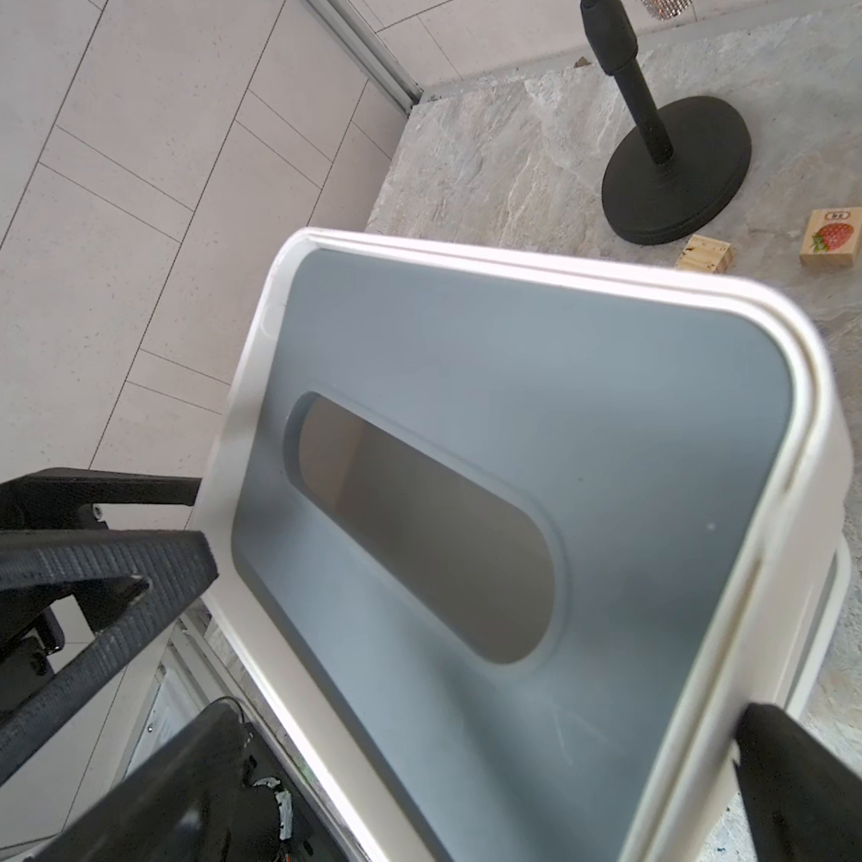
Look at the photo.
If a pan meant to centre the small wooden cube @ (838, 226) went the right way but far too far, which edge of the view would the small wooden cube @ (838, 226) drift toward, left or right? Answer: left
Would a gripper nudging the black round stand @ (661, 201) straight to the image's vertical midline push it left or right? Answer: left
